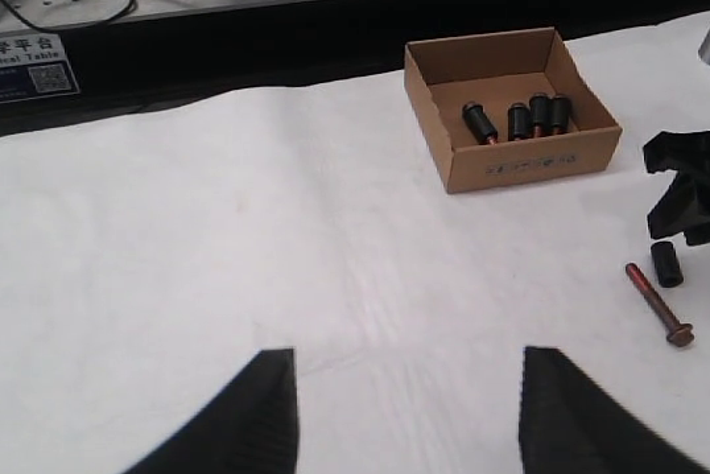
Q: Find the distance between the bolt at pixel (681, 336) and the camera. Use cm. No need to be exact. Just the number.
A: 48
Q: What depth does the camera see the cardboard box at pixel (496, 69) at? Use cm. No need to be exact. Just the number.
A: 66
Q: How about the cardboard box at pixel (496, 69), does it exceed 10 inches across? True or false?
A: False.
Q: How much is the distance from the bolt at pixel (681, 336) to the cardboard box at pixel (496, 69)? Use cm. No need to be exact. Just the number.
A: 32
